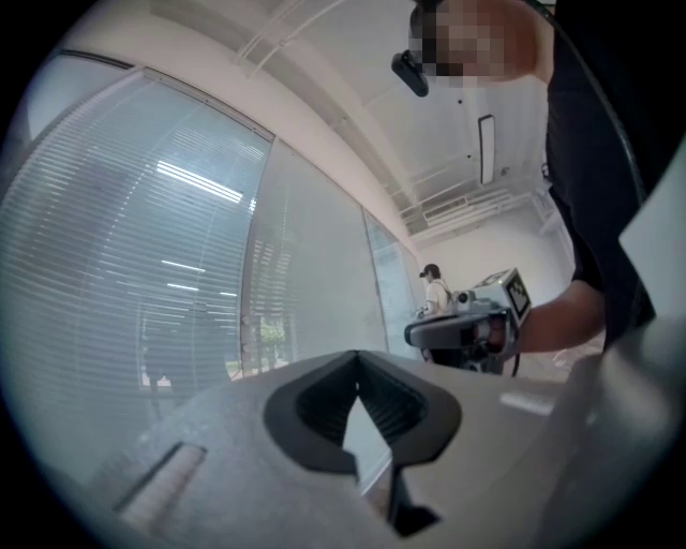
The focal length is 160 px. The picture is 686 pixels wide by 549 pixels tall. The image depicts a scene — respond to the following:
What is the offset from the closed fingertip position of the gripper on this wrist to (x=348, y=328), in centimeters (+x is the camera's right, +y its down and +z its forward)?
(0.1, 26.3, 76.0)

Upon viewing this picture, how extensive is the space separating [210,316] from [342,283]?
0.674 m

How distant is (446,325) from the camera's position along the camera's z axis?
0.154 metres

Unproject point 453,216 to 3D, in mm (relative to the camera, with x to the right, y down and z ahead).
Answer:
(2006, -1050, 2649)

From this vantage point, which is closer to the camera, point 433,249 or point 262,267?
point 262,267

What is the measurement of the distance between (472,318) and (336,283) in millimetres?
772

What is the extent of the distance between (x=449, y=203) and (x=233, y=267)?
3.458 meters

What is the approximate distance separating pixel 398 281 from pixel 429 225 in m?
1.857

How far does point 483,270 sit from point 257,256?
324.1 cm

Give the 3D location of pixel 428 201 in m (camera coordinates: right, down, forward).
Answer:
(1.540, -1.348, 2.762)

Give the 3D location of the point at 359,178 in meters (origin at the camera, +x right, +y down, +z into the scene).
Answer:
(0.141, -1.065, 1.699)

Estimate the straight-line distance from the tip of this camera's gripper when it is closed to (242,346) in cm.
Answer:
51.1

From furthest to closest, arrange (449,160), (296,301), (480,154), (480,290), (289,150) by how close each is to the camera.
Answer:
(449,160), (480,154), (289,150), (296,301), (480,290)

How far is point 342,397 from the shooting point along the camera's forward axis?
0.264ft

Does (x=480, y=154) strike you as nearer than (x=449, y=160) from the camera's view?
Yes

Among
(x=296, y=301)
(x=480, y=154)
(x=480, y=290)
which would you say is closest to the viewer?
(x=480, y=290)

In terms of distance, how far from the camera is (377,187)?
2191mm

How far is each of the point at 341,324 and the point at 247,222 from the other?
657 mm

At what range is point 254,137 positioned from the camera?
686 mm

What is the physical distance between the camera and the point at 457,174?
2.240 m

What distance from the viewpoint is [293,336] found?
0.600 m

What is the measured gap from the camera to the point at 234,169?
0.564 meters

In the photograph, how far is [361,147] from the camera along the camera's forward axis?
183.9cm

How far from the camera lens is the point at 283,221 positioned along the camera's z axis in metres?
0.724

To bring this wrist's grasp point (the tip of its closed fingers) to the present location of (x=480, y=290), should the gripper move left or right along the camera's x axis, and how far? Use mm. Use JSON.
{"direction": "right", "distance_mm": 185}

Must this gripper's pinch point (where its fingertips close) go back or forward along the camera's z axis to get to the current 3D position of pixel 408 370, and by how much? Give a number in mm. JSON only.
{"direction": "back", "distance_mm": 38}

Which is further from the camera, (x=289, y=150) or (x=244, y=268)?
(x=289, y=150)
